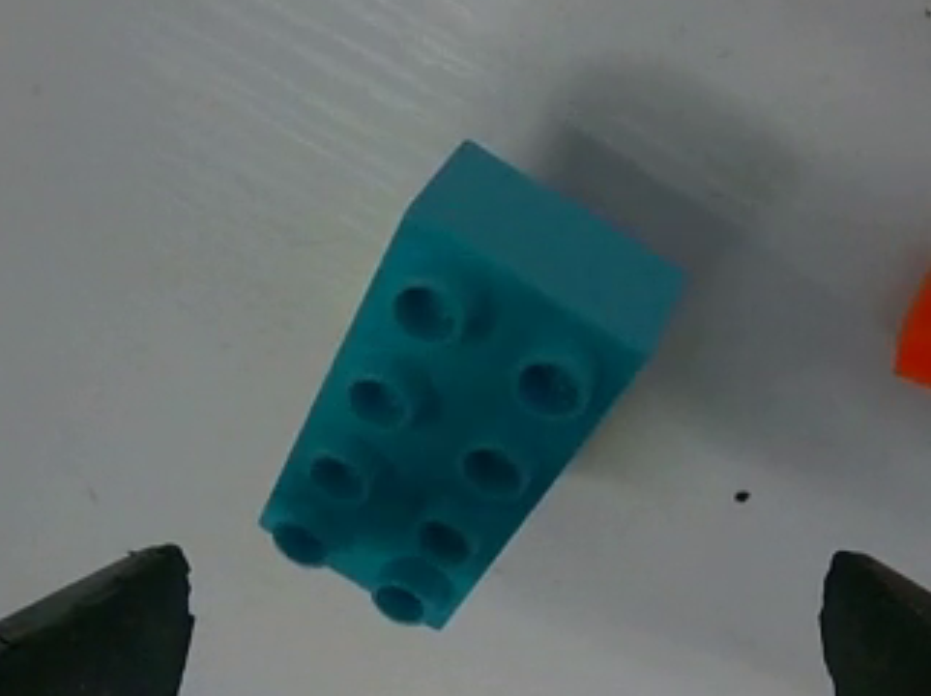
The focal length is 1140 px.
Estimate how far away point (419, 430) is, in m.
0.14
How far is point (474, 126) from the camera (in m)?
0.16
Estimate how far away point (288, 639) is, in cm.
25.1
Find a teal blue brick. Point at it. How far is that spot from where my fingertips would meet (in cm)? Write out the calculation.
Where the fingertips would meet: at (501, 576), depth ≈ 14.9 cm
Teal blue brick: at (509, 317), depth ≈ 12.8 cm
Forward = object depth − fingertip depth = 12.8 − 14.9 = -2.1 cm
Right of the fingertips ≈ 0.2 cm
Down from the fingertips ≈ -3.2 cm
Total distance = √(forward² + right² + down²) = √((-2.1)² + 0.2² + (-3.2)²) = 3.8 cm
